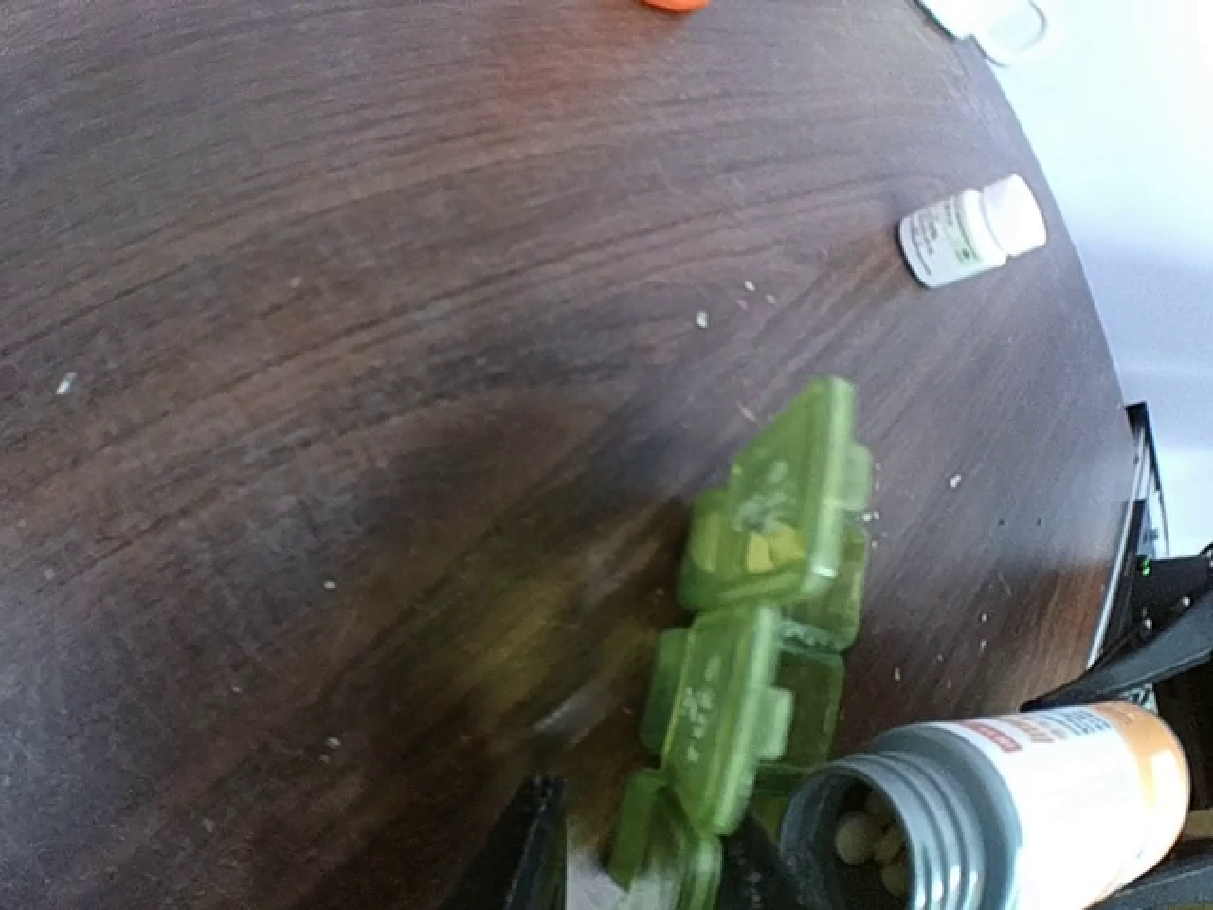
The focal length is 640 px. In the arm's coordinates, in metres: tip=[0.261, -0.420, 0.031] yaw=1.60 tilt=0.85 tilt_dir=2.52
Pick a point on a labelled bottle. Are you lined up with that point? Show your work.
Labelled bottle: at (967, 236)
Where the gripper would land if lowered straight down: (563, 776)
Error right in the picture ≈ 0.134 m
Error up in the picture ≈ 0.153 m
Picture right, in the arm's axes = (cos(yaw), sin(yaw)) = (cos(1.60), sin(1.60)) = (-0.029, 1.000)
Picture up, in the arm's axes = (-sin(yaw), cos(yaw)) = (-1.000, -0.029)
Move = error right · picture right + error up · picture up = 0.134 · (-0.029, 1.000) + 0.153 · (-1.000, -0.029) = (-0.157, 0.130) m
Goal = tip + move = (0.261, -0.420) + (-0.157, 0.130) = (0.104, -0.290) m
Length of the move = √((-0.157)² + 0.130²) = 0.204 m
Lined up (within 0.02 m)? 0.204 ≥ 0.02, so no
